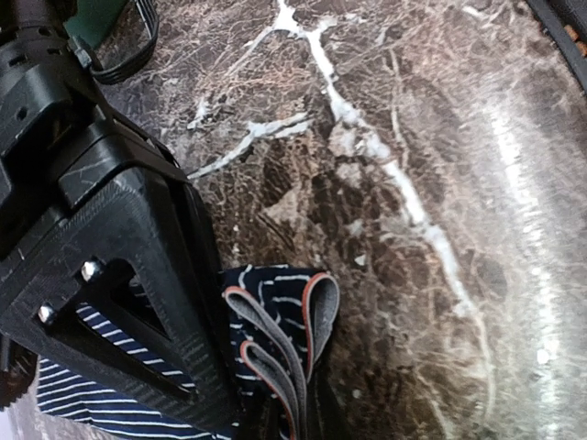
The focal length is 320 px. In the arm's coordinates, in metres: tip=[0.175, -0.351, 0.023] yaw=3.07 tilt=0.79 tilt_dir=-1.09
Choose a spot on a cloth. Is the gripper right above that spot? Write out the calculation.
Cloth: pixel (282, 289)
Going straight down, the gripper lands at: (293, 388)
Error right in the image ≈ 0.001 m
Error up in the image ≈ 0.033 m
Image right, in the arm's axes = (cos(yaw), sin(yaw)) = (cos(3.07), sin(3.07)) = (-0.997, 0.072)
Image up, in the arm's axes = (-sin(yaw), cos(yaw)) = (-0.072, -0.997)
Move = error right * image right + error up * image up = 0.001 * (-0.997, 0.072) + 0.033 * (-0.072, -0.997) = (-0.003, -0.033) m
Goal = tip + move = (0.175, -0.351) + (-0.003, -0.033) = (0.172, -0.384) m
Distance to move = sqrt((-0.003)^2 + (-0.033)^2) = 0.033 m
Lined up (within 0.02 m)? 0.033 >= 0.02, so no
